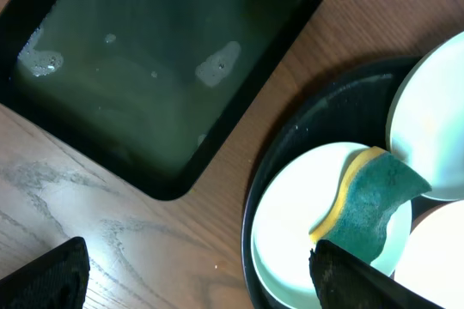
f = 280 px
To reach the white plate at pixel (430,124) from the image centre, should the gripper move away from or towards the image's right edge?
A) towards B) away from
A

If the sponge were dragged vertically to the bottom of the photo, would the bottom-left quarter contain it?
A) yes B) no
B

To retreat from the white plate at pixel (430,124), should a gripper at the image's centre head right or left in the picture?
A) left B) right
A

For the quickest grab of the sponge, should the gripper parked at the left or right edge of the picture be used?
A) right B) left
A

